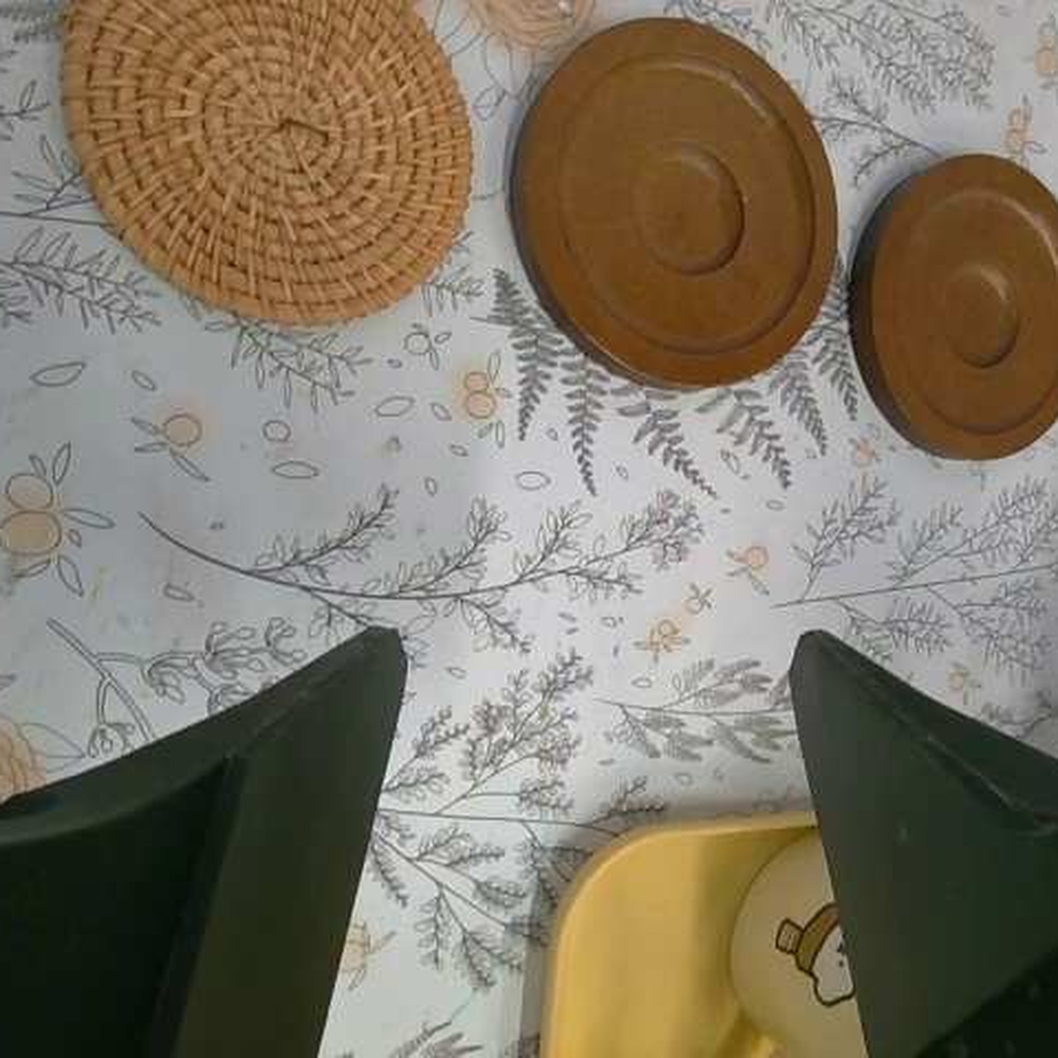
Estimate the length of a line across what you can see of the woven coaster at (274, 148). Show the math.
True size ≈ 9.3 cm
Edges: (82, 162), (470, 162)
Size in pixels = 470 - 82 = 388 px
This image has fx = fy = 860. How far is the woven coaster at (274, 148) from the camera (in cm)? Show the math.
Depth = focal length × true size / size in pixels = 860 × 9.3 / 388 = 20.6 cm
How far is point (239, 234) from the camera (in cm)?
21.1
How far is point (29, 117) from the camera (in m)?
0.198
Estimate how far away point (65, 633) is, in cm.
20.7
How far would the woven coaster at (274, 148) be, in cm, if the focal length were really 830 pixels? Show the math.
Depth = focal length × true size / size in pixels = 830 × 9.3 / 388 = 19.9 cm
